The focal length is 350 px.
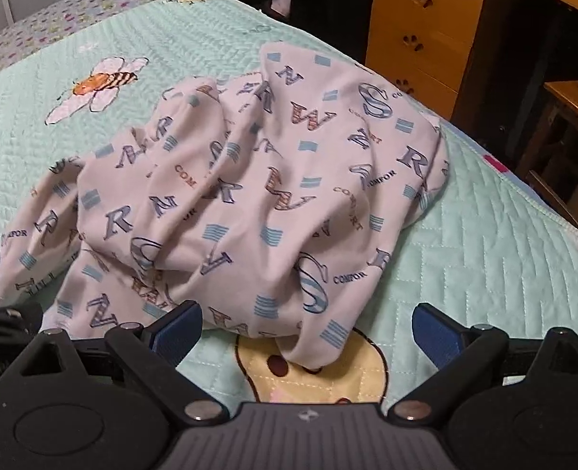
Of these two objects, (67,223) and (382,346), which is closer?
(382,346)

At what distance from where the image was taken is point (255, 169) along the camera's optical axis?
7.74 inches

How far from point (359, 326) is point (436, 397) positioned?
137 mm

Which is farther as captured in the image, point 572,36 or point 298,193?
point 572,36

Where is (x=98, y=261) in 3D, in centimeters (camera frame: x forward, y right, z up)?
(19.0, -11.3, -1.6)

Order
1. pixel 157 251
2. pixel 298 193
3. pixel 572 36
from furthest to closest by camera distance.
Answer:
pixel 572 36
pixel 298 193
pixel 157 251

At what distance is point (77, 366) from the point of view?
0.069 meters

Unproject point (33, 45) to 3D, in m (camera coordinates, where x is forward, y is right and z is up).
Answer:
(0.656, -0.688, 0.486)

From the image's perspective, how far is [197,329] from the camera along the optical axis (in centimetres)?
12.8

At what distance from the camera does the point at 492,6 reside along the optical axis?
0.700 meters

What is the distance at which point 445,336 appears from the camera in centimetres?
10.5

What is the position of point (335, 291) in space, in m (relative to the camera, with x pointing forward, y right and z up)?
(0.172, 0.022, -0.028)

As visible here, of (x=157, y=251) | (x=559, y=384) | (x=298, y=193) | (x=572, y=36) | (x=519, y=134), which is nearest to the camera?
(x=559, y=384)

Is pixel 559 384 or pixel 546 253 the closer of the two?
pixel 559 384

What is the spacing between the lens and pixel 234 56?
0.431 metres

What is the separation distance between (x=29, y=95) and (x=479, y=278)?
66.7 cm

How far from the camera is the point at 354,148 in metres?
0.228

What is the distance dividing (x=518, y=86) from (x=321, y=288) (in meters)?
1.074

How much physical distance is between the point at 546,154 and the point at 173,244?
3.317ft

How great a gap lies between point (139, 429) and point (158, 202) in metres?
0.147

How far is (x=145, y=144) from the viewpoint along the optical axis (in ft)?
0.733

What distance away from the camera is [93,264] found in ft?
0.592

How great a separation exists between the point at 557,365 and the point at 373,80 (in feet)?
0.806
